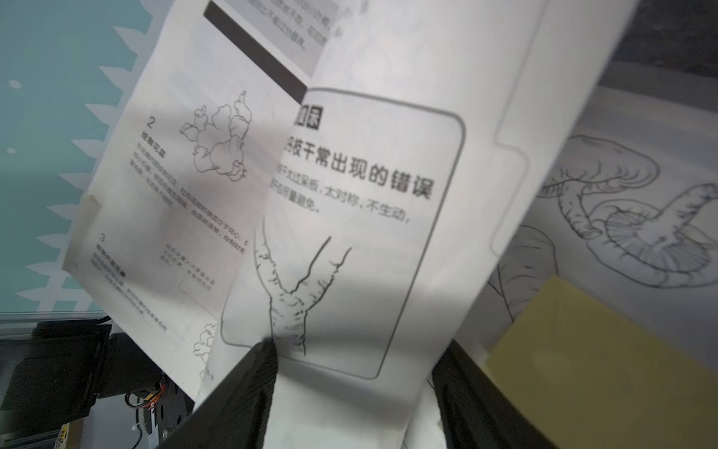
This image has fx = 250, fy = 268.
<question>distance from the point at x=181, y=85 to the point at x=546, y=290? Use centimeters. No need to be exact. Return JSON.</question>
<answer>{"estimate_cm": 21}</answer>
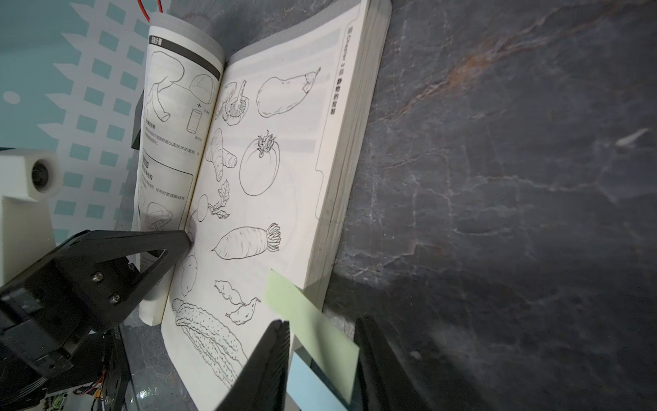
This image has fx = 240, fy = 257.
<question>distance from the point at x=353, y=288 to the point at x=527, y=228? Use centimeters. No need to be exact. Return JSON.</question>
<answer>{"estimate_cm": 7}</answer>
